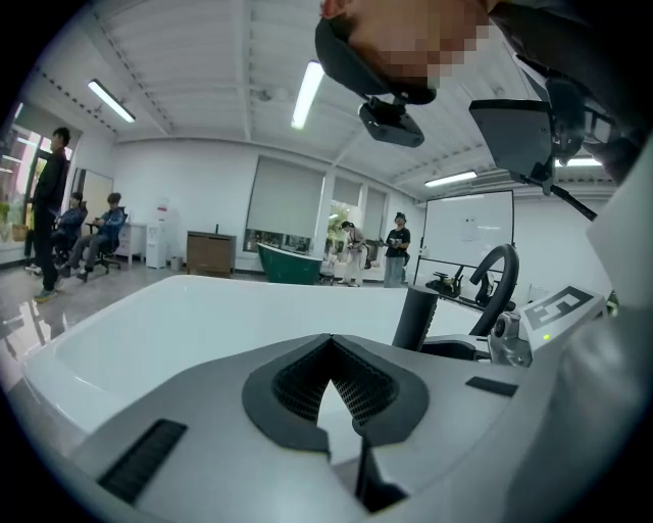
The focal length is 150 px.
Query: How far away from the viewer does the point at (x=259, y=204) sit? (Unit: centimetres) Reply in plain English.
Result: From where the picture was taken, the point at (x=259, y=204) is about 291.1 cm away.
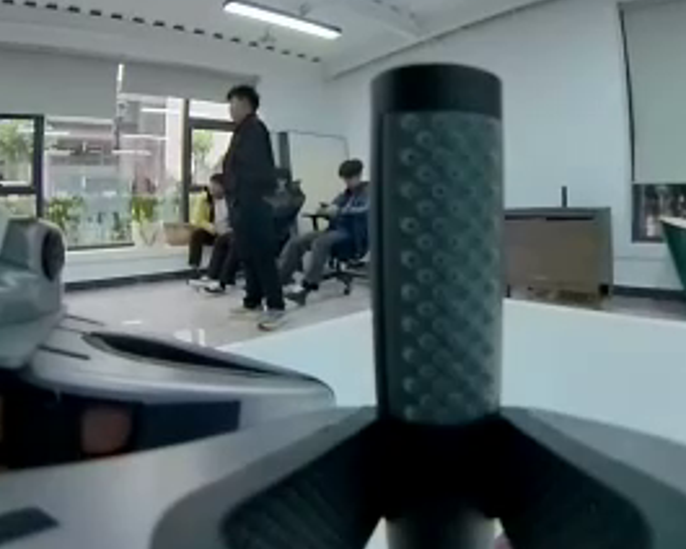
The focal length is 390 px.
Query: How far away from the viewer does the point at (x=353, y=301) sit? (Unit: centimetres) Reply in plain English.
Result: From where the picture was taken, the point at (x=353, y=301) is about 322.4 cm away.
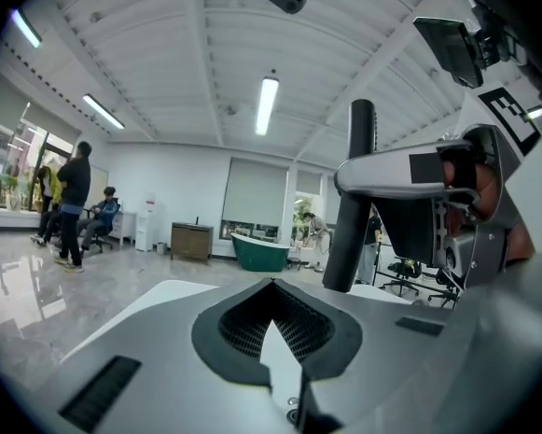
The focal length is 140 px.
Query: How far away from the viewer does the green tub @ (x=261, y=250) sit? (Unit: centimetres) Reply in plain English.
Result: From where the picture was taken, the green tub @ (x=261, y=250) is about 259.7 cm away.
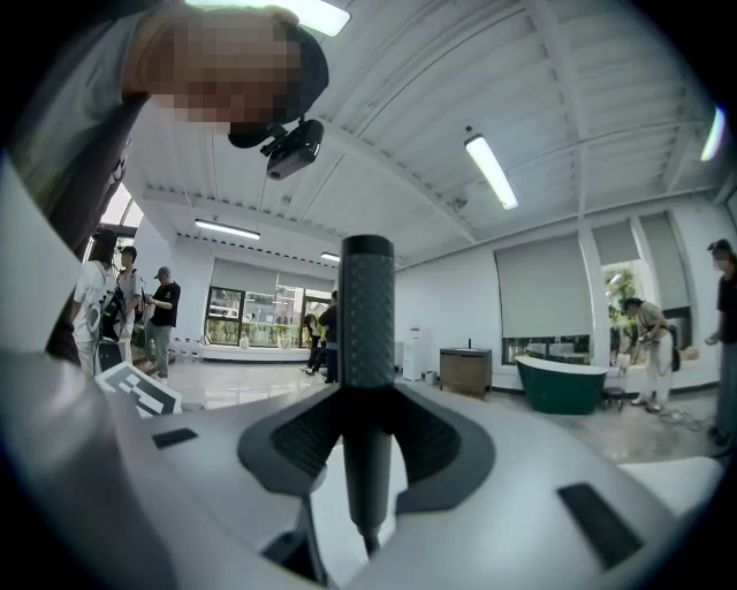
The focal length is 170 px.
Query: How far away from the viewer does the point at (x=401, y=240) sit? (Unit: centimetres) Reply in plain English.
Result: From where the picture was taken, the point at (x=401, y=240) is about 333.5 cm away.
